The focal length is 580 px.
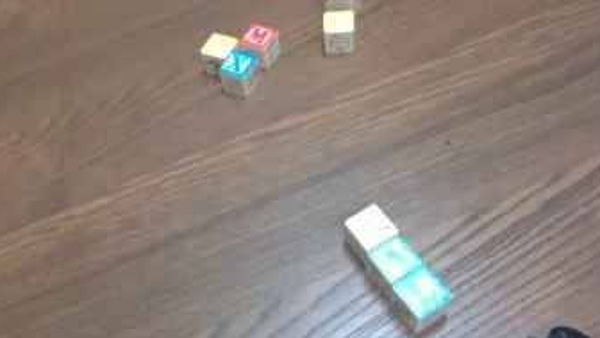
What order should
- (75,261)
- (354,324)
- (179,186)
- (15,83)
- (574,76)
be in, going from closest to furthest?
1. (354,324)
2. (75,261)
3. (179,186)
4. (574,76)
5. (15,83)

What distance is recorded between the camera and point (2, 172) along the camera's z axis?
544mm

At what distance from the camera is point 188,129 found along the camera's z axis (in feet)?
1.84

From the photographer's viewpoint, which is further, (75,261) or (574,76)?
(574,76)

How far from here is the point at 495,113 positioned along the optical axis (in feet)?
1.79

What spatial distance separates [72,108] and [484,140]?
40.7 cm

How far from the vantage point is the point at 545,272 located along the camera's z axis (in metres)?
0.46

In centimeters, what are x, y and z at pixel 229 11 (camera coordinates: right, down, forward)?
(-8.2, -18.1, 65.8)

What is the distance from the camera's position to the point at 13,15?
69.0 cm

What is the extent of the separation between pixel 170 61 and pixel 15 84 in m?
0.18

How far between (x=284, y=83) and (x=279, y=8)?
4.62 inches

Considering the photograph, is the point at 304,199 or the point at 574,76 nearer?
the point at 304,199

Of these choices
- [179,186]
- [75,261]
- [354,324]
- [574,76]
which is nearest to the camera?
[354,324]

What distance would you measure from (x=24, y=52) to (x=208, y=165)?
0.968 feet

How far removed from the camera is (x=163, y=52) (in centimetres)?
62.7

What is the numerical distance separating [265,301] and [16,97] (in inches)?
14.50

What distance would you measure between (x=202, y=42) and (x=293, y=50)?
103mm

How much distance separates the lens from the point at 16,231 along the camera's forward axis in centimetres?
50.4

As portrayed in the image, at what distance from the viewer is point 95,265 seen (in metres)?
0.48

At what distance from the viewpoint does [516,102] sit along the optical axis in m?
0.55

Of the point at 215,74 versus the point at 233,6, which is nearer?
the point at 215,74

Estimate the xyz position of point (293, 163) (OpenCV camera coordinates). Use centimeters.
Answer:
(-0.7, -0.5, 53.0)

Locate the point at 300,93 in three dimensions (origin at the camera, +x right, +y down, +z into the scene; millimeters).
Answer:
(-1, -74, 577)
